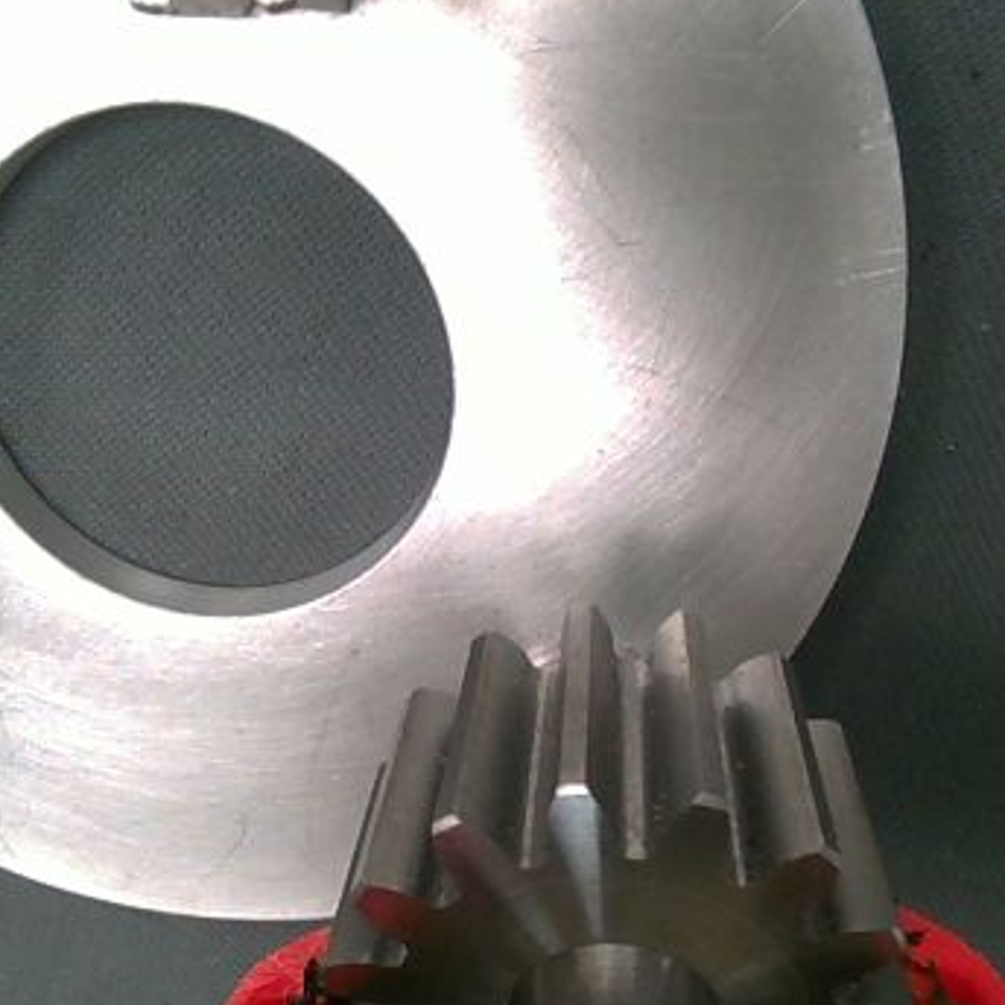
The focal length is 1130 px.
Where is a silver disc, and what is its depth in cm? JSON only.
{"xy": [638, 165], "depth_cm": 10.0}
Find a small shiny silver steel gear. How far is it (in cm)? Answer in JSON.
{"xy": [655, 948], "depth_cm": 7.7}
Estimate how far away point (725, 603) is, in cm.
12.0
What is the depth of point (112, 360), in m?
0.113
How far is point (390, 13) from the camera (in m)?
0.094
